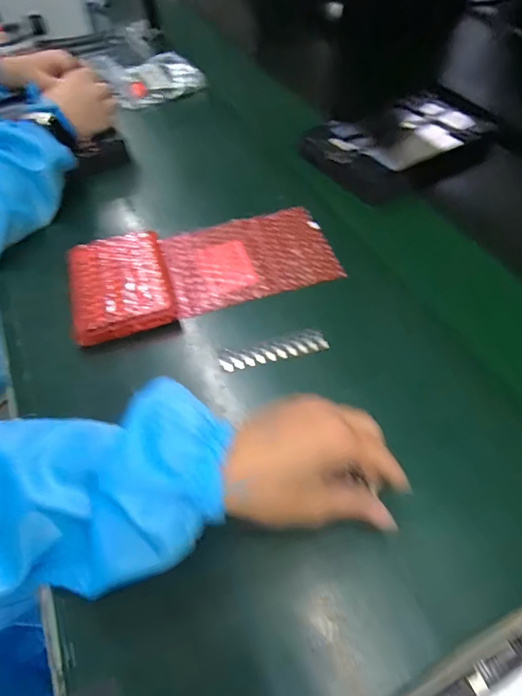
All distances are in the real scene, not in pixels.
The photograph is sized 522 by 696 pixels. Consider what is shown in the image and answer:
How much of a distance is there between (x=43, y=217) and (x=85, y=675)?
1.408ft

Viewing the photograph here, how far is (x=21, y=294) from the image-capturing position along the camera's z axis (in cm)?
44.7

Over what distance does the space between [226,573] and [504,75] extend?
107.0 cm

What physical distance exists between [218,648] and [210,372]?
0.661 feet

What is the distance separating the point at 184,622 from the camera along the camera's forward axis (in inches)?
10.92

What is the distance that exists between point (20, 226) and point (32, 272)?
0.050 m

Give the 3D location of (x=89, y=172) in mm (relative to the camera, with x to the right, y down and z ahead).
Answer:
(-220, -225, 542)

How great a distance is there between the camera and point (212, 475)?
238mm

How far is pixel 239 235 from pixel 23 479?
313 millimetres

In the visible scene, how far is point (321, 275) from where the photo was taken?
0.427 m

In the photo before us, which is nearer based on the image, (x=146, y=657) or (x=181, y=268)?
(x=146, y=657)

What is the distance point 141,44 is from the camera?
80.7 cm

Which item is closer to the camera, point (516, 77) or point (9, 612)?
point (9, 612)

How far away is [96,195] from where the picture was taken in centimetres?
54.3

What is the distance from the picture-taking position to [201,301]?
1.377 feet

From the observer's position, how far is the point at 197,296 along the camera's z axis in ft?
1.387

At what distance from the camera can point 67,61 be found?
53.4cm

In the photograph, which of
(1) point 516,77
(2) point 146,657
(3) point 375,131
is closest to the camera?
(2) point 146,657

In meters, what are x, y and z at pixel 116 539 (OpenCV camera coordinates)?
(-0.084, 0.111, 0.242)

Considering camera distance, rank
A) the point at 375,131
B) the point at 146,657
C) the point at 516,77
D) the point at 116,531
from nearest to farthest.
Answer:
the point at 116,531
the point at 146,657
the point at 375,131
the point at 516,77

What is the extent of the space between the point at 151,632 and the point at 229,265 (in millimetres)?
321

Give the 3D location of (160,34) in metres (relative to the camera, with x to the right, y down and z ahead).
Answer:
(-0.190, -0.593, 0.795)

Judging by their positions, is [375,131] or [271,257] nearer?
[271,257]
